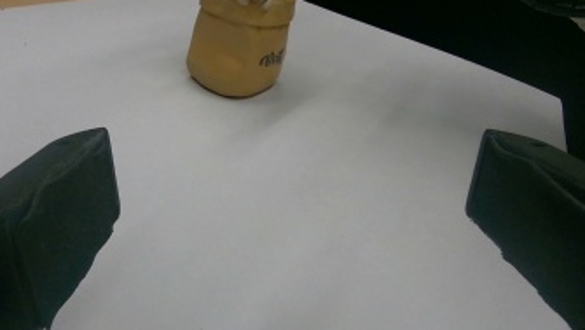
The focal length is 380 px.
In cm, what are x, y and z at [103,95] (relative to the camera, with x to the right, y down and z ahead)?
(-13.9, -5.2, 27.0)

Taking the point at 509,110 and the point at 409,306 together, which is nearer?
the point at 409,306

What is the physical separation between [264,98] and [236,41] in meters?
0.059

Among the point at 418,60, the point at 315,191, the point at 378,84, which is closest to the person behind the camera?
the point at 315,191

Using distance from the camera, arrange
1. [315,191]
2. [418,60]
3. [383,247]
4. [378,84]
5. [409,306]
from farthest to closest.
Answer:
[418,60]
[378,84]
[315,191]
[383,247]
[409,306]

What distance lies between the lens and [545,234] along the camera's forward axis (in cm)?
7.3

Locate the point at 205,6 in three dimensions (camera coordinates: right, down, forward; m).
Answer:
(-0.066, -0.119, 0.278)

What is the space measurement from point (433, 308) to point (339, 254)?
53 mm

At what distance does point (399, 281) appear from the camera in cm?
20.4

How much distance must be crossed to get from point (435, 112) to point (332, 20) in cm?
25.0

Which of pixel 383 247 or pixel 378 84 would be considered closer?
pixel 383 247

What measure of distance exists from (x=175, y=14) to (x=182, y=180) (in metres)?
0.286

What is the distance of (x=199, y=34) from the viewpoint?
0.290 m

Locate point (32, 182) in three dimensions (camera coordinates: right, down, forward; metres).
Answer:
(-0.045, 0.003, 0.062)

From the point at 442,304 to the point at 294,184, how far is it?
0.348ft

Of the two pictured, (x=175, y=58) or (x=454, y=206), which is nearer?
(x=454, y=206)

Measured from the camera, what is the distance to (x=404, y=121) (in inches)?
13.81

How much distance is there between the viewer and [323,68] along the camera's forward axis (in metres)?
0.402

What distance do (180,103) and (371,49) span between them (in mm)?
293

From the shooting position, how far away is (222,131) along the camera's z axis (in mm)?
270

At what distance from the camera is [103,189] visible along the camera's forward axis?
78mm

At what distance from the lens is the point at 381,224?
235 millimetres

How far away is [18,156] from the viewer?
20.4cm
